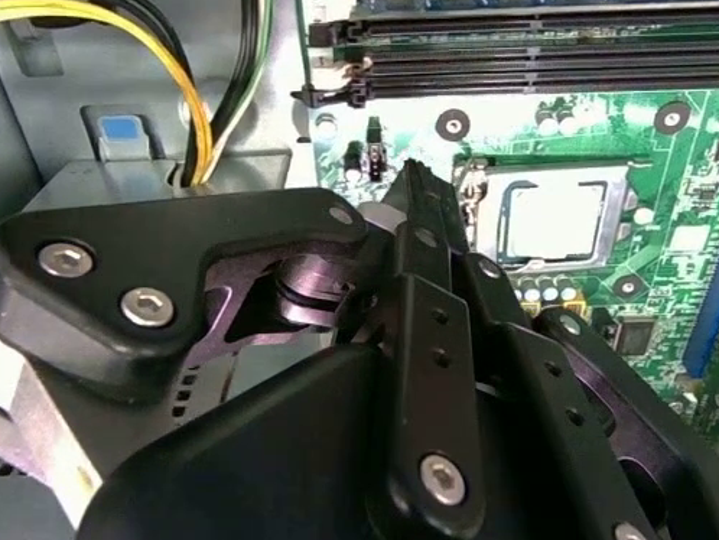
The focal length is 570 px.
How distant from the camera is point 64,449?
69 mm

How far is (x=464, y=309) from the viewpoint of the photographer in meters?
0.101

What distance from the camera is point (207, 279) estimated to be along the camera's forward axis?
88 mm

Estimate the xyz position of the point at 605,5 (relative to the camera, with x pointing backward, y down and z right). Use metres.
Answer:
(-0.140, -0.068, 0.063)

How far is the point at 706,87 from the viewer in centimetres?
17.9

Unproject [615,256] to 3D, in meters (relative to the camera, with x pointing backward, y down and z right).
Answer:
(-0.227, -0.006, 0.103)

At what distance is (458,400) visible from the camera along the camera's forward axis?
0.078 meters

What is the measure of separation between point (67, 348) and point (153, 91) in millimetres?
156

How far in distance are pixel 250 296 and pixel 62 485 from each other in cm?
5.0

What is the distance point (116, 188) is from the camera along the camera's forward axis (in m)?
0.201

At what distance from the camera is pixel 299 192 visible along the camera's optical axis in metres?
0.115

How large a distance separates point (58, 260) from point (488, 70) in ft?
0.482

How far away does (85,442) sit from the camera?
0.066 m

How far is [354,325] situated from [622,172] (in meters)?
0.133

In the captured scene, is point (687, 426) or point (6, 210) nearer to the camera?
point (687, 426)

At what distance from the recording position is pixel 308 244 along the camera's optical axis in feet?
0.343

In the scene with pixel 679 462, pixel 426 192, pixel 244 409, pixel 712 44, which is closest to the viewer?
pixel 244 409

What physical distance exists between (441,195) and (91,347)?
104 millimetres

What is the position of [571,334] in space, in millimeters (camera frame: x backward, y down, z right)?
(-119, 13, 44)

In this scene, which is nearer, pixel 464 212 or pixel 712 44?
pixel 712 44

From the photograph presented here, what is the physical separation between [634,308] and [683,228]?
4.3 cm

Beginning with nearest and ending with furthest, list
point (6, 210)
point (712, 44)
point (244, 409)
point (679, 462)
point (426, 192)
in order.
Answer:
point (244, 409) → point (679, 462) → point (426, 192) → point (712, 44) → point (6, 210)

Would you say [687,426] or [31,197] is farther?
[31,197]
